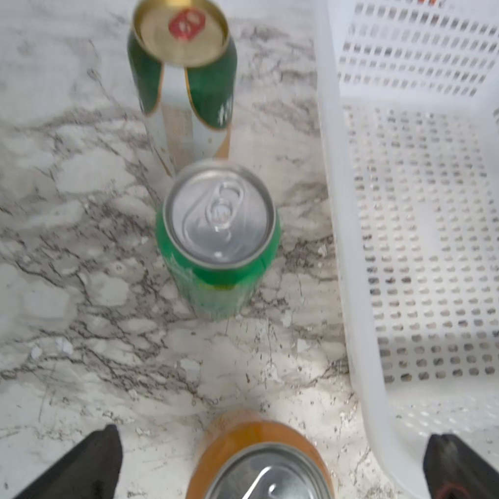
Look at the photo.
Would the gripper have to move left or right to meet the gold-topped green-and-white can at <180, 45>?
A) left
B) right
A
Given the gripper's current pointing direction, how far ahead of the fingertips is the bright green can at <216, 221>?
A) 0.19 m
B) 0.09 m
B
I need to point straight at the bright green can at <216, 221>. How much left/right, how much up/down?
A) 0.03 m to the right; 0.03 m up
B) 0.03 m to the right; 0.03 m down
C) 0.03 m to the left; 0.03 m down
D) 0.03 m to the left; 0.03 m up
D
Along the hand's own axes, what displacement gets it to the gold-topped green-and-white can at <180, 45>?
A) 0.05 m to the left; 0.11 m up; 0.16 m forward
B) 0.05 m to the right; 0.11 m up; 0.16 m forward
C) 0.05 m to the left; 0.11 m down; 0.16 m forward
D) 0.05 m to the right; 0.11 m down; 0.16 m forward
A
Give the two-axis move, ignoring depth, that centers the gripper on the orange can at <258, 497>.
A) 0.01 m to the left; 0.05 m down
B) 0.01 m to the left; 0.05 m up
A
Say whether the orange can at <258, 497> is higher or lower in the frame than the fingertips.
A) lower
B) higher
A
